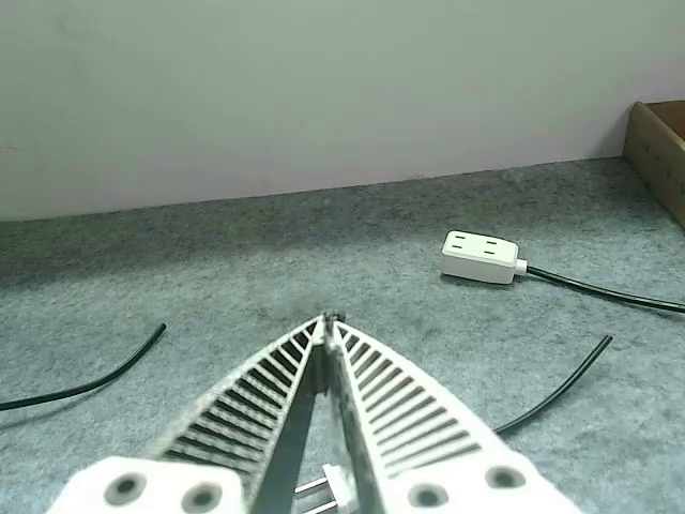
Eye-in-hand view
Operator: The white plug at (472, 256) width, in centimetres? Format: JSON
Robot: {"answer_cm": 3.2}
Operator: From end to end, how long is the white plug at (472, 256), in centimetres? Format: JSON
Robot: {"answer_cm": 5.7}
